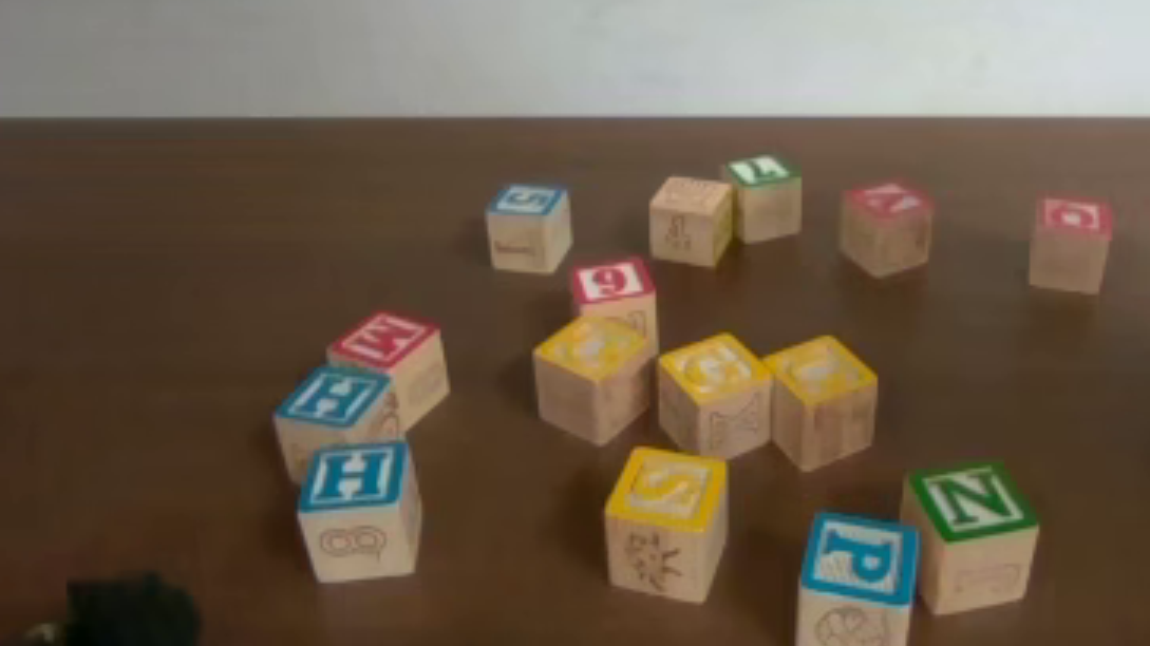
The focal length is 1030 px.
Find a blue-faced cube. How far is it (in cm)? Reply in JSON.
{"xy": [359, 492], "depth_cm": 30.6}
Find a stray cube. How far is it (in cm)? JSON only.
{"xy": [860, 574], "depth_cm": 27.8}
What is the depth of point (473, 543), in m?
0.330
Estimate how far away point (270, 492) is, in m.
0.351
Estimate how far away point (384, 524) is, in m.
0.305
